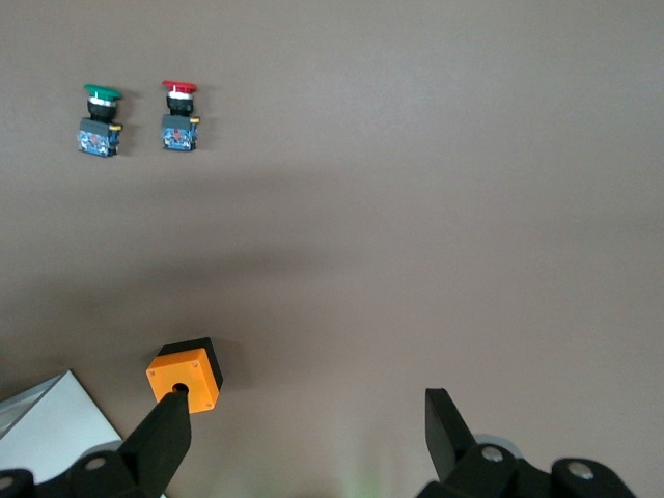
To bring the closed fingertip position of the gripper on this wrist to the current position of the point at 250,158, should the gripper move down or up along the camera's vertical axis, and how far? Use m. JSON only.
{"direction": "up", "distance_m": 0.178}

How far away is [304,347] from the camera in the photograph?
0.594m

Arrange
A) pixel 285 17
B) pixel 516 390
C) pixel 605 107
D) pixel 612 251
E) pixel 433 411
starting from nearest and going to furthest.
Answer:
pixel 433 411 < pixel 285 17 < pixel 605 107 < pixel 612 251 < pixel 516 390

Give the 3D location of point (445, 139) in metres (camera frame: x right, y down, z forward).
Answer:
(0.144, -0.144, 0.519)

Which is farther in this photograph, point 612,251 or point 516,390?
point 516,390

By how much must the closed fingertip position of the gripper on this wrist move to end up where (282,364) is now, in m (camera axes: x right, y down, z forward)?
(-0.067, 0.111, 0.437)

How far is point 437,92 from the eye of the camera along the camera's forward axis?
0.502 meters

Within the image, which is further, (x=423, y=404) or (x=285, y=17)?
(x=423, y=404)

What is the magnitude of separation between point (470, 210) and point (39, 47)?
22.30 inches

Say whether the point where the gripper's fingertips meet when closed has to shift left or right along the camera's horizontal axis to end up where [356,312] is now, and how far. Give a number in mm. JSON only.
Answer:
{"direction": "right", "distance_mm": 43}

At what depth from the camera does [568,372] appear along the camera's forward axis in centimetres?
63.0

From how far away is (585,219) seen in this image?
0.559m

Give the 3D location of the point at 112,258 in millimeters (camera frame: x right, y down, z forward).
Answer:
(-301, 11, 541)

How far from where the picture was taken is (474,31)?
484 millimetres

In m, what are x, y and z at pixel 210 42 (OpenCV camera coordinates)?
(-0.148, -0.248, 0.474)

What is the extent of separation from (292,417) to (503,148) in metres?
0.502

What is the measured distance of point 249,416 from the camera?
2.048 ft

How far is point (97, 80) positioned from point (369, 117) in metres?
0.334

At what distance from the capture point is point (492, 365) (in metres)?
0.619

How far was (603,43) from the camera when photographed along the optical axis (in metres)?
0.494

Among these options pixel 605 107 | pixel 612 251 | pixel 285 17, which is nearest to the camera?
pixel 285 17

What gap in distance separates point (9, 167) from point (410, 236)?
523 mm

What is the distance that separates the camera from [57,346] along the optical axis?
0.572m

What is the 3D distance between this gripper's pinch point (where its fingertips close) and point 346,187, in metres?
0.394

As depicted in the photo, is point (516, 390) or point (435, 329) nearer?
point (435, 329)

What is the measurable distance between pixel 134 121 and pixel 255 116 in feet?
0.493

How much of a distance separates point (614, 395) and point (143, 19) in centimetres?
86.5
